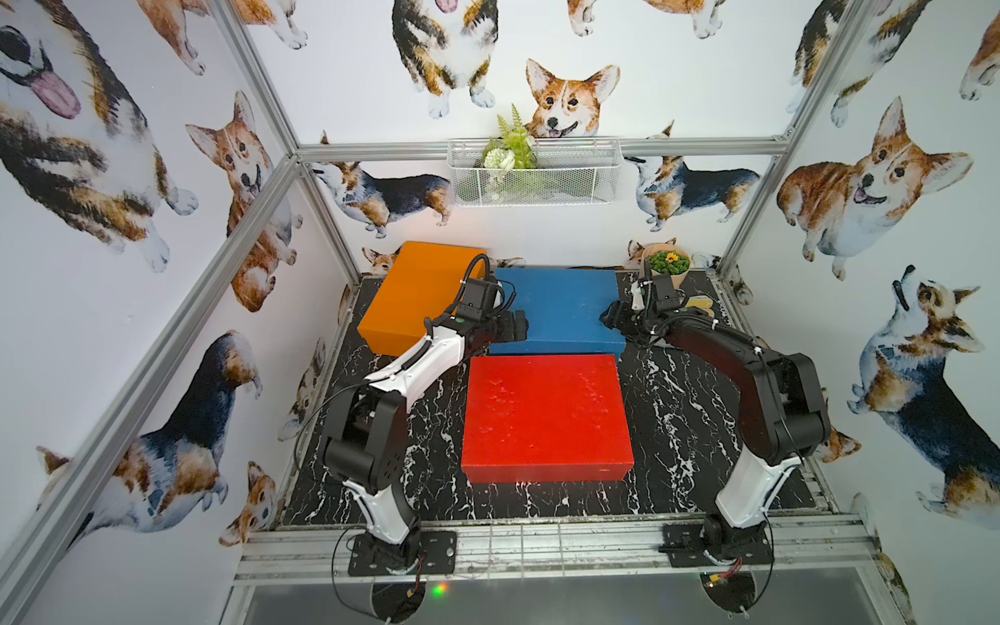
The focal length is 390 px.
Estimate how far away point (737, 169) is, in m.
1.014
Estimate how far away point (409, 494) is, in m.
0.825
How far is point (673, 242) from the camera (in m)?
1.206
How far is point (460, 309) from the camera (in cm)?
72.8
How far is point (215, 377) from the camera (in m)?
0.696
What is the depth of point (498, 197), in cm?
91.4
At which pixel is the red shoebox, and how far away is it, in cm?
(566, 418), 79.2 cm
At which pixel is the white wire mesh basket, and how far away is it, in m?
(484, 172), 0.855 m
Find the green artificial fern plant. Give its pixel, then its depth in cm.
(512, 150), 84.0 cm
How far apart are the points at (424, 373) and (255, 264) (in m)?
0.512
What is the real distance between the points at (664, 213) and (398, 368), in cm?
90.6
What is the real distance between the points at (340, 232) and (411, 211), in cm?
22.1
